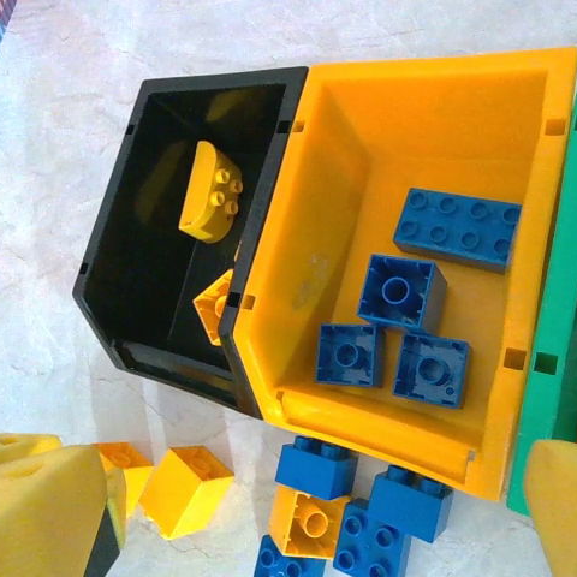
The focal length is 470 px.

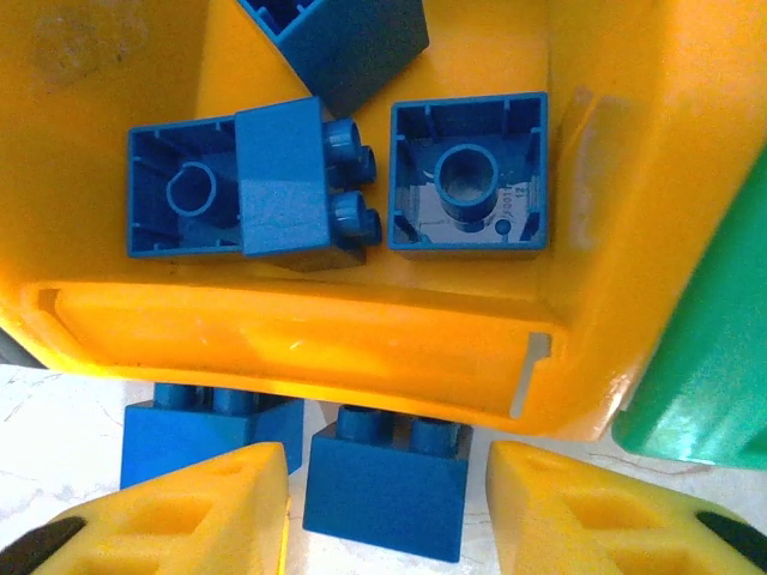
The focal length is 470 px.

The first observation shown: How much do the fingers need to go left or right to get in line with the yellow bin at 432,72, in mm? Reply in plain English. Around 52mm to the right.
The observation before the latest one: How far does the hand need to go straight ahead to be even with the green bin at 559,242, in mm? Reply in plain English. The green bin at 559,242 is 87mm ahead.
